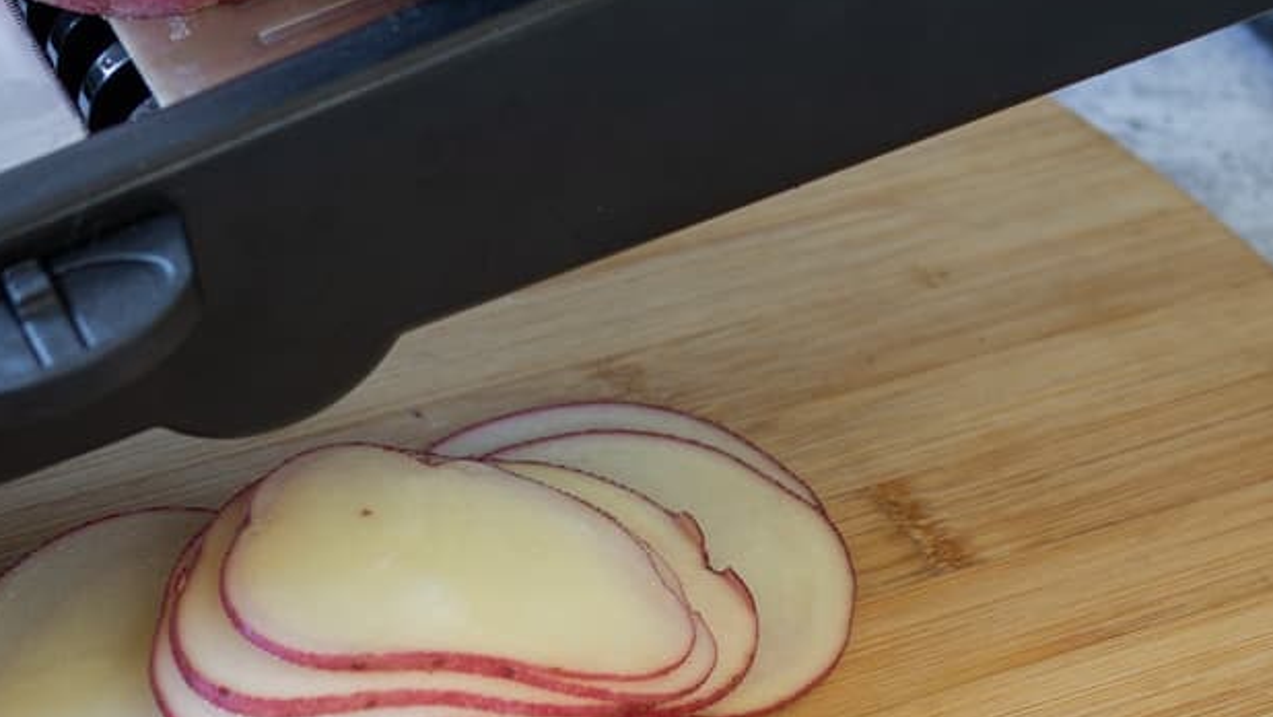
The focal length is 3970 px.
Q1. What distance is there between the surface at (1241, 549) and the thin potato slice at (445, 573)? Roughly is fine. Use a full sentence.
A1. The vector from the surface at (1241, 549) to the thin potato slice at (445, 573) has a length of 11 centimeters.

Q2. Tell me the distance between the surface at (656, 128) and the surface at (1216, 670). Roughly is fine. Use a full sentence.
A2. The distance separating the surface at (656, 128) and the surface at (1216, 670) is roughly 10 centimeters.

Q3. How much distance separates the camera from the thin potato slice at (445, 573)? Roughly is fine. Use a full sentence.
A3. The depth of the thin potato slice at (445, 573) is 47 centimeters.

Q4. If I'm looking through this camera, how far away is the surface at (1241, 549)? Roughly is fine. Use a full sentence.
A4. The surface at (1241, 549) has a depth from the camera of 51 centimeters.

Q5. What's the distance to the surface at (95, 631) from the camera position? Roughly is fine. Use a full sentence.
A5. From the viewpoint of this photo, the surface at (95, 631) is 49 centimeters away.

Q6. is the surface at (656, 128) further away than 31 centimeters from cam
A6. Yes.

